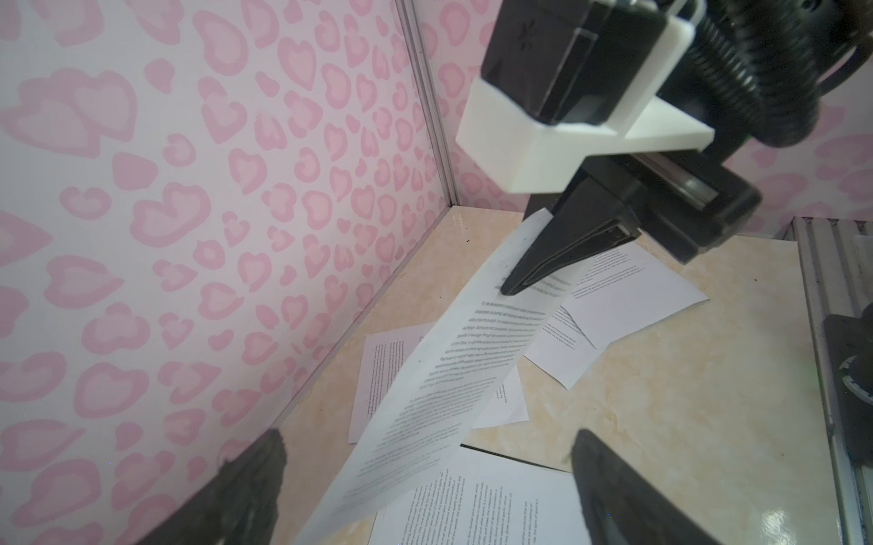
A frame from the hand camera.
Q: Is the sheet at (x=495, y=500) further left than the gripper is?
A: No.
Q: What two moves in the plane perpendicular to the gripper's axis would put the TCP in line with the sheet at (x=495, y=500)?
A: 96 mm right, 342 mm down.
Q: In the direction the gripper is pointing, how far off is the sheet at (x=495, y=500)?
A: 169 mm.
